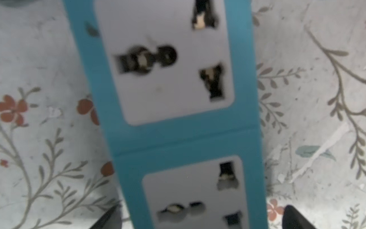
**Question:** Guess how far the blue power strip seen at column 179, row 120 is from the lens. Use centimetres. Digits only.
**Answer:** 5.9

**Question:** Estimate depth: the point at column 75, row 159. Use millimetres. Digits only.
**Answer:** 97

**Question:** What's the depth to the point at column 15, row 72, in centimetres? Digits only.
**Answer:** 8.6

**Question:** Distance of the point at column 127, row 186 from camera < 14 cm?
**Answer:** yes

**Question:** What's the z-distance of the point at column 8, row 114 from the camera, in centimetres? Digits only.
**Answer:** 9.1

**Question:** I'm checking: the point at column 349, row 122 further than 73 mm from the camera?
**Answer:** yes

